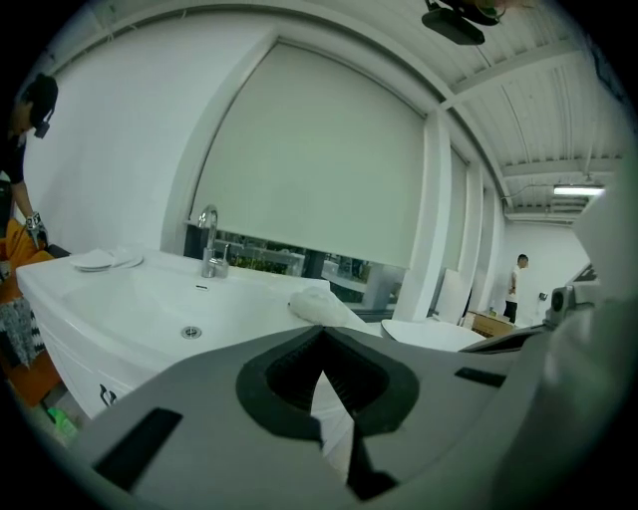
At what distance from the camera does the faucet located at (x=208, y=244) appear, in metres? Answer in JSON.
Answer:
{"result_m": 0.459}
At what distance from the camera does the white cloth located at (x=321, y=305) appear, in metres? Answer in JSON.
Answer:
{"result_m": 0.402}
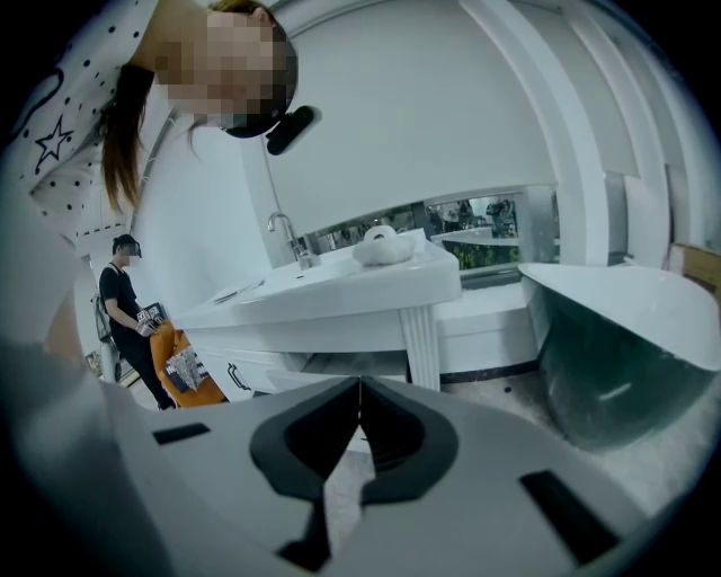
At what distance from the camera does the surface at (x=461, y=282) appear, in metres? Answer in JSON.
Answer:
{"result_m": 0.910}
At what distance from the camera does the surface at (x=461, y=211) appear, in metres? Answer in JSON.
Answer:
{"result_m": 1.169}
